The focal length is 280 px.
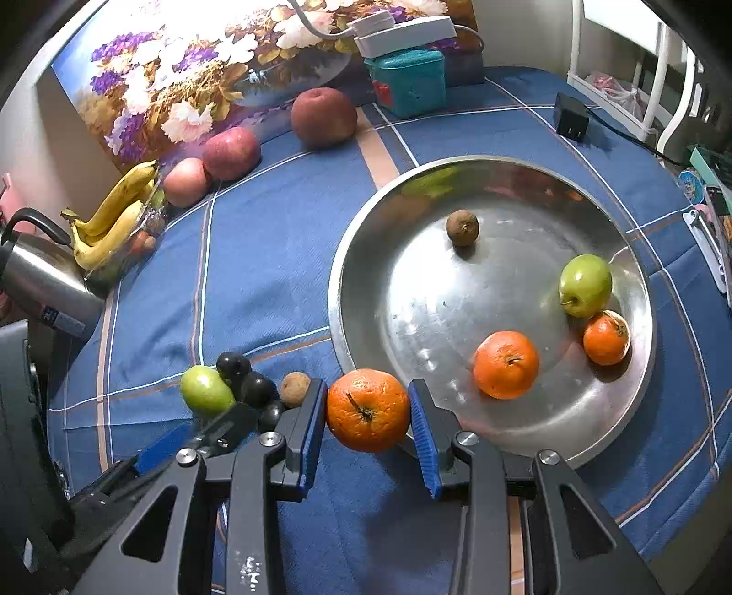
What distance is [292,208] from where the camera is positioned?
0.257 m

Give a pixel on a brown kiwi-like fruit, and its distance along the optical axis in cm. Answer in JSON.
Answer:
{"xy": [463, 227], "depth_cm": 18.3}

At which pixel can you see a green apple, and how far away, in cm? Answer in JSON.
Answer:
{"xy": [586, 284], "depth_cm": 13.5}

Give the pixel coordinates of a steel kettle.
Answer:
(40, 274)

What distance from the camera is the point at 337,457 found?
167 mm

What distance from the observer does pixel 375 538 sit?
0.140 meters

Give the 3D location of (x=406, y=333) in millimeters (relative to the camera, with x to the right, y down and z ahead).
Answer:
(28, 13, 189)

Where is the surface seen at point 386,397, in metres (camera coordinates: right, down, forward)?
(0.009, 0.032, 0.107)

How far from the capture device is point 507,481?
6.3 cm

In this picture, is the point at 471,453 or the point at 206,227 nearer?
the point at 471,453

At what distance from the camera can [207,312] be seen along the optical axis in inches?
9.32

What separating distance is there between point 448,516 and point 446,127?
0.364 metres

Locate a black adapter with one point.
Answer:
[570,120]

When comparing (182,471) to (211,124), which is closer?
(182,471)

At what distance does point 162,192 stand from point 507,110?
492 millimetres

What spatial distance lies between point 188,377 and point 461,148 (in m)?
0.327

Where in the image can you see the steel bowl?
(594, 439)

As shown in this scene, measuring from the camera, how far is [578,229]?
17.3cm

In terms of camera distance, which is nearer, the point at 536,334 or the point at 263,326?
the point at 536,334

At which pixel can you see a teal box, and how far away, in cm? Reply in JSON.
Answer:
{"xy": [409, 82], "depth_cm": 23.6}

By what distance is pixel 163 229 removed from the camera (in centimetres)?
31.2

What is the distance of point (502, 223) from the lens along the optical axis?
0.202m

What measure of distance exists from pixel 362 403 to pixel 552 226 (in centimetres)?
20.7
